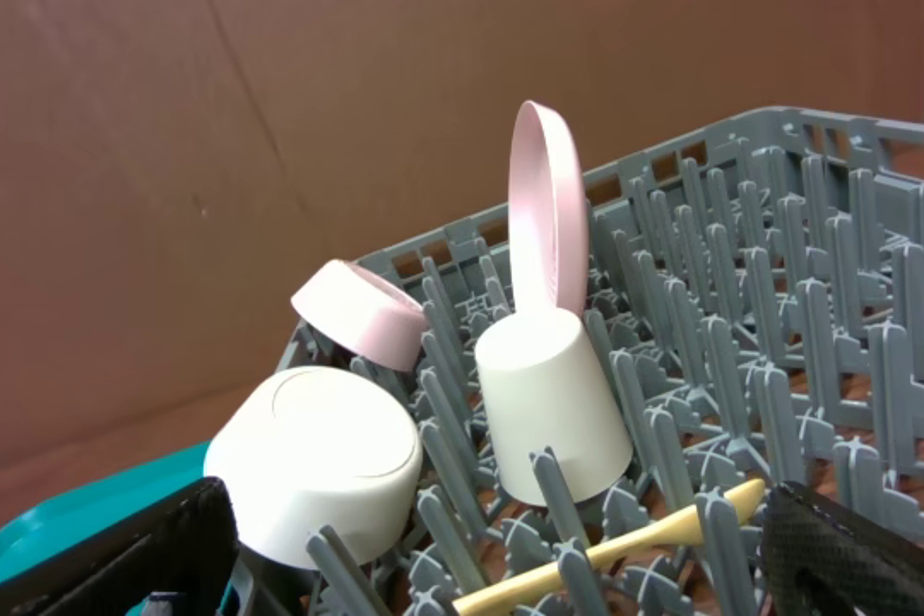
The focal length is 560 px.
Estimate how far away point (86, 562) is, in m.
0.064
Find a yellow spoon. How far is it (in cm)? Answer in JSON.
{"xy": [675, 531], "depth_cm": 24.7}
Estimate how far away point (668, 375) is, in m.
0.395
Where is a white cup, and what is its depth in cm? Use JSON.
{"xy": [548, 399], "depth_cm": 26.9}
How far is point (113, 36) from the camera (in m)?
0.503
